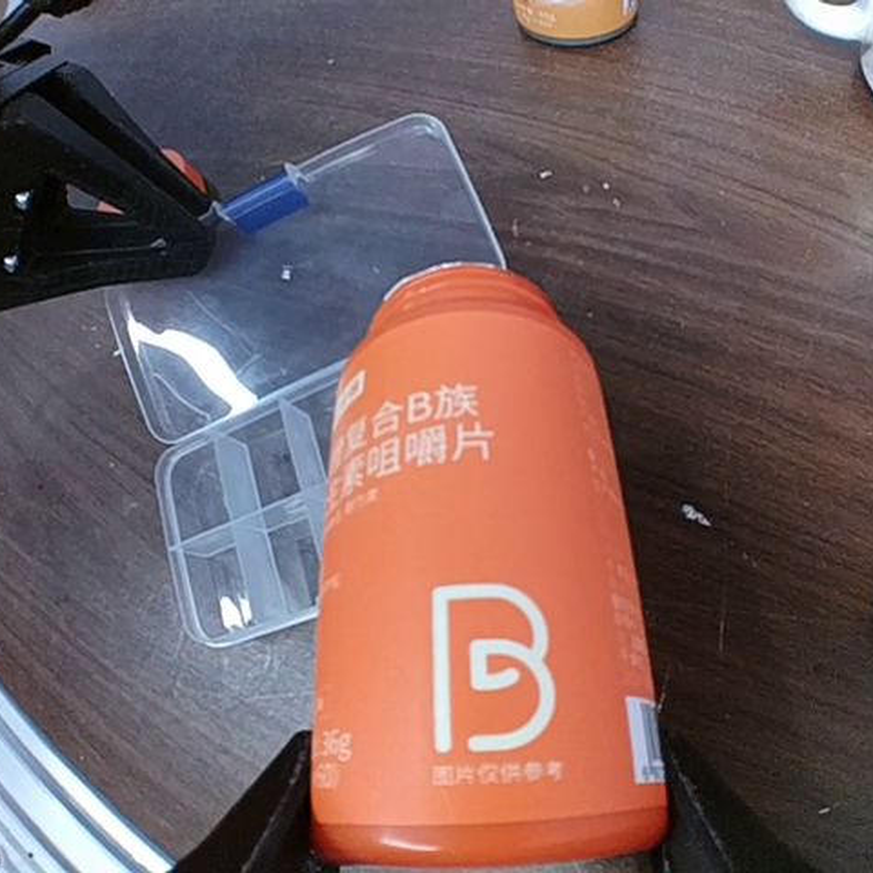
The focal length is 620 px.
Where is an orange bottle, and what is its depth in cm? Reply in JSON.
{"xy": [488, 735], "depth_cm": 6.4}
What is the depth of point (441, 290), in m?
0.110
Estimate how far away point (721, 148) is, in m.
0.190
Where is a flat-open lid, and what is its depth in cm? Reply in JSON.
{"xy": [280, 308], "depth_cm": 19.5}
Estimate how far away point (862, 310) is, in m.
0.164
